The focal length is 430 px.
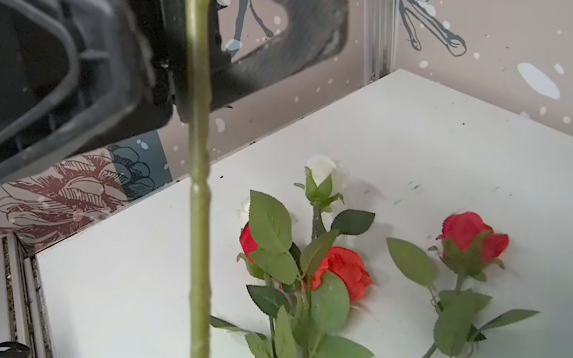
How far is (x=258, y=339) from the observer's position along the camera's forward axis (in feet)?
1.45

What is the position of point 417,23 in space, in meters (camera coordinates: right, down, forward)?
(0.218, -0.258, 0.801)

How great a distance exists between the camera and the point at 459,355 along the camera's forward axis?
1.450 feet

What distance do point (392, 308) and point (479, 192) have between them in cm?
20.7

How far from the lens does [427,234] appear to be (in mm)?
551

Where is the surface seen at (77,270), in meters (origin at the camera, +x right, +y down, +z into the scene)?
(-0.288, 0.118, 0.549)

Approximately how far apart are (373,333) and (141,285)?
0.27 meters

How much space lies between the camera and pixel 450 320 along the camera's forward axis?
430 millimetres

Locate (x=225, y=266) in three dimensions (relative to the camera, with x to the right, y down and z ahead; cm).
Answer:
(-8.0, 10.2, 53.6)

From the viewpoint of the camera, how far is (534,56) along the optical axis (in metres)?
0.68

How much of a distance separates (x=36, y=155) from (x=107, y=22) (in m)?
0.04

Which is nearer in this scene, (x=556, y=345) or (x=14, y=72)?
(x=14, y=72)

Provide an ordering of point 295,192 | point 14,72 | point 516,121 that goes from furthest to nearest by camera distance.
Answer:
point 516,121 → point 295,192 → point 14,72

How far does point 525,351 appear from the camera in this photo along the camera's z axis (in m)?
0.44

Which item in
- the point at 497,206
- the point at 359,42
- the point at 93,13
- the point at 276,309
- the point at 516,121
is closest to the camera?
the point at 93,13

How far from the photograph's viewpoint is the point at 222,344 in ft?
1.50

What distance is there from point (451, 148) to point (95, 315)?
527 millimetres

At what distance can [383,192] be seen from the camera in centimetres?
61.2

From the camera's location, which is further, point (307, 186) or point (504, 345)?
point (307, 186)

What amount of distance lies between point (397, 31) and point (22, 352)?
774 millimetres

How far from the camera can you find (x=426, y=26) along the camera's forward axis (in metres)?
0.79

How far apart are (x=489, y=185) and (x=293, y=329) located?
321 millimetres

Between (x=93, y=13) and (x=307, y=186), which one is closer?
(x=93, y=13)
